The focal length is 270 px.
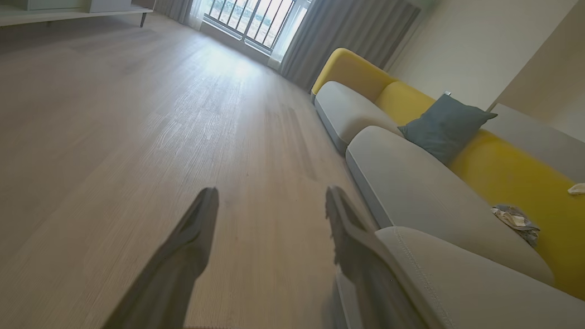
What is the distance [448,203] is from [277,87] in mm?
1995

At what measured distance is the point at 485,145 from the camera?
157.1 cm

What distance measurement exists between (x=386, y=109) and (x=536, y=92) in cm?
107.1

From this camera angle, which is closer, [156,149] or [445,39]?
[156,149]

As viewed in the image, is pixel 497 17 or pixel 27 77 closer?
pixel 27 77

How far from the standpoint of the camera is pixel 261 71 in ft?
9.601

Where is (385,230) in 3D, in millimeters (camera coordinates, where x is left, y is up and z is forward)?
(-229, -165, 691)

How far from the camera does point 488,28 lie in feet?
7.279

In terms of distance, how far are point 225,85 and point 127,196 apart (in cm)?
138.1

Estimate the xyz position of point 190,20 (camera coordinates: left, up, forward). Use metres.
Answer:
(1.115, 1.569, 2.898)

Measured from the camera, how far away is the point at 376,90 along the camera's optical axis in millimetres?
2738

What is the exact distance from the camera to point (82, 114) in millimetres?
927

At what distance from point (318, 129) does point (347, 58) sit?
0.937 m

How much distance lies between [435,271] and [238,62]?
2666 millimetres

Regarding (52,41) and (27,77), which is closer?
(27,77)

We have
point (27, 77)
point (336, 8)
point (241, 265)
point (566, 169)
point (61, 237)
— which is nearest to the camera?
point (61, 237)

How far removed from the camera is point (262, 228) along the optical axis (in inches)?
36.58

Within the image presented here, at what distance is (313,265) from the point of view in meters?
0.911

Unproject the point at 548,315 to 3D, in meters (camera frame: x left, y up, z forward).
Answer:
(-0.572, -0.337, 0.603)

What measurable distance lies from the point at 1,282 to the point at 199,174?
0.599 m

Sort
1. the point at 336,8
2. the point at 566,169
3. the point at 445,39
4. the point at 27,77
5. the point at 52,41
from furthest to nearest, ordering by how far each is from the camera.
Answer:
1. the point at 336,8
2. the point at 445,39
3. the point at 566,169
4. the point at 52,41
5. the point at 27,77

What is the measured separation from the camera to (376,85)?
8.928ft

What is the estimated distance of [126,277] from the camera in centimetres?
57.9
